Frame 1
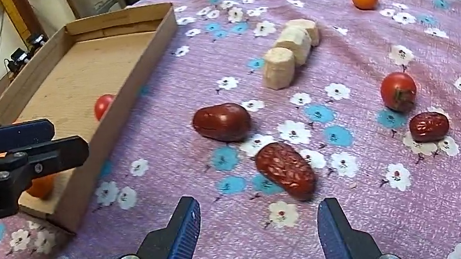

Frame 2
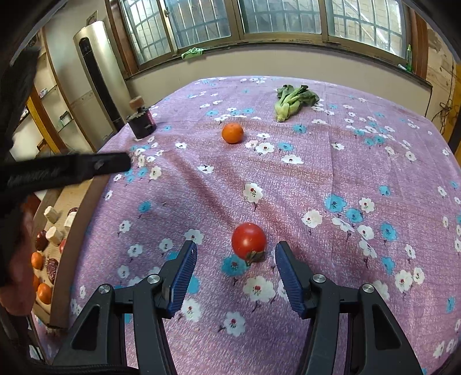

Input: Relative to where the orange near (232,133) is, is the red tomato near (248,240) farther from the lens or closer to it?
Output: closer
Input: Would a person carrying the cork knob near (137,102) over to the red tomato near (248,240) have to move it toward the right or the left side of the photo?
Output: right
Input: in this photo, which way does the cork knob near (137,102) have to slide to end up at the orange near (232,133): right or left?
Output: right
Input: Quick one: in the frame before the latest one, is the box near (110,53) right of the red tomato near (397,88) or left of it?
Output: left
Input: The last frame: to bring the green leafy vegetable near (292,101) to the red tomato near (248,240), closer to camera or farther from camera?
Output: closer
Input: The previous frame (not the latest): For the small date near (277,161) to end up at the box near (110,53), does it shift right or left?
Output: left
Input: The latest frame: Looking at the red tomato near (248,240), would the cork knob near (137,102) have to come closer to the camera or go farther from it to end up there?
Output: closer
